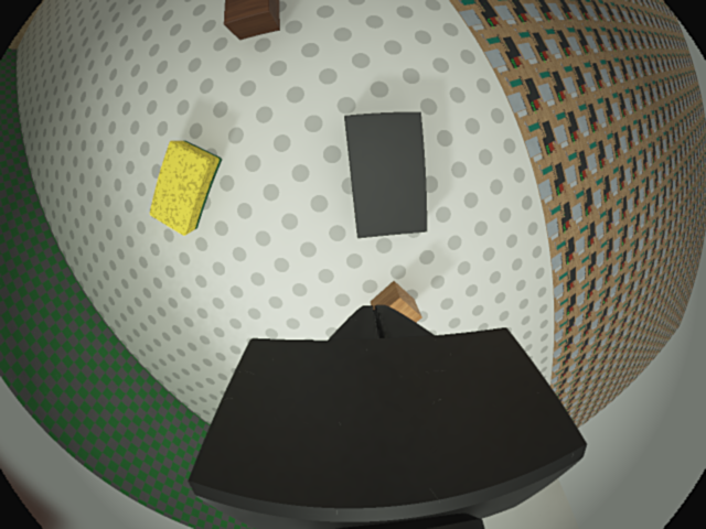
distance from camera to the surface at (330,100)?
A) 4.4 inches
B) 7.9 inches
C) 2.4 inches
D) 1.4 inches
B

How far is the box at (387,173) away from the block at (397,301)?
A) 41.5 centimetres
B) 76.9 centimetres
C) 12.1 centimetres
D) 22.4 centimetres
C

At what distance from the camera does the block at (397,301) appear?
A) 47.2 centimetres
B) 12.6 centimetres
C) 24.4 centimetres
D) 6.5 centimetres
C

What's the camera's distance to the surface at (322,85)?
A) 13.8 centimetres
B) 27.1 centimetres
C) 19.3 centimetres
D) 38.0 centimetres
C

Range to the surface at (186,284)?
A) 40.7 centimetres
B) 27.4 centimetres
B

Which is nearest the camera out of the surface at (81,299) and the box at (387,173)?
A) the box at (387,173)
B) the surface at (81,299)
A

